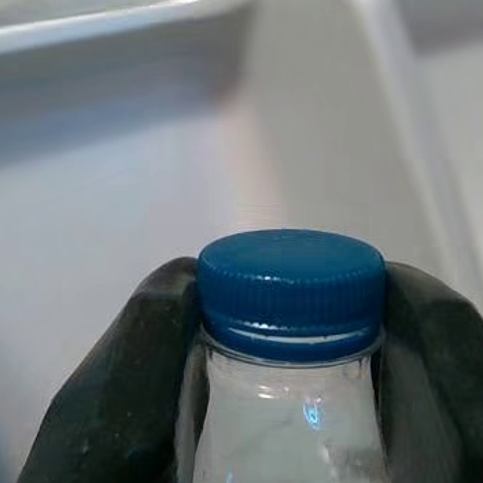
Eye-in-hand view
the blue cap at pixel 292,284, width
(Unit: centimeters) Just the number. 2.7
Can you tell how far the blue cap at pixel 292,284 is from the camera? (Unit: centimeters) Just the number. 7.7
